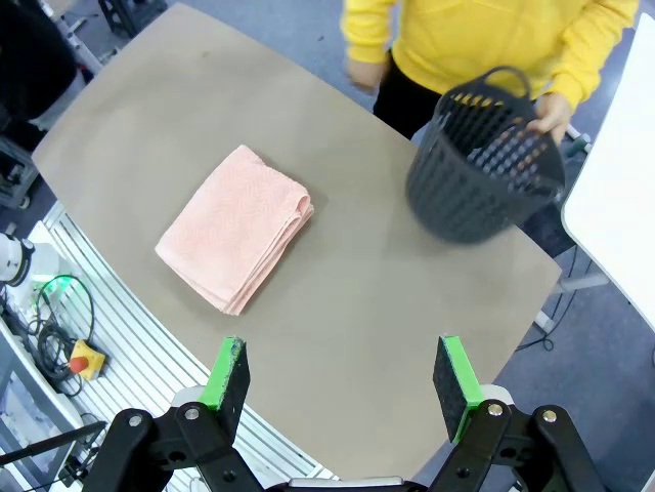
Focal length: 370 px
The depth of the point at (315, 246) is 69.0 centimetres.
The distance between the lens and the point at (454, 48) is 61.7 centimetres.
Of the point at (95, 309) and the point at (363, 175), the one in front from the camera's view is the point at (363, 175).
Checking the point at (426, 52) against the point at (551, 374), the one with less depth is the point at (426, 52).
In the real scene, the point at (454, 48) and the point at (551, 374) are separated by 148.9 centimetres, point to point.
The estimated depth of the point at (74, 352) from the camera is 73.1 centimetres.
Going straight from the point at (95, 309) to the point at (426, 52) covers 98.9 centimetres.
